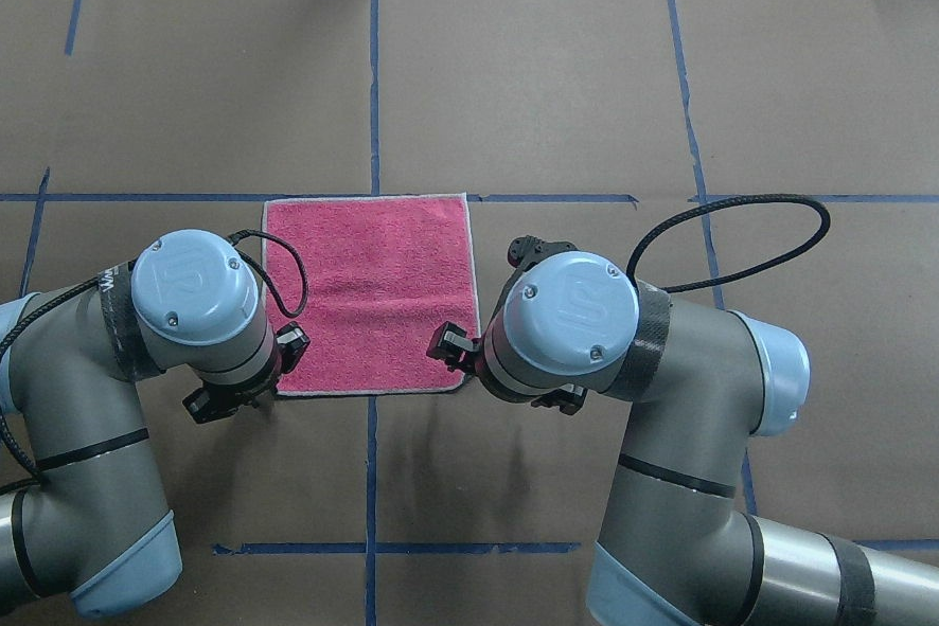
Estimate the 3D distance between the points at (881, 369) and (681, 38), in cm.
47.7
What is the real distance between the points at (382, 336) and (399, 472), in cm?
15.0
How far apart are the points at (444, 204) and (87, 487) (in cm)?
53.7
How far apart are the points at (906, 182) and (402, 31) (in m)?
0.657
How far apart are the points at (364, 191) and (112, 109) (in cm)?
33.9
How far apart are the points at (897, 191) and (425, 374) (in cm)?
62.1
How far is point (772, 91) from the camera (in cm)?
95.5
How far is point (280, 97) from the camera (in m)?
0.946
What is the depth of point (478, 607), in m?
0.736
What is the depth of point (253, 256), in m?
0.869
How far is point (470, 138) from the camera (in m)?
0.929
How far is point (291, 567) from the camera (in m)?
0.747
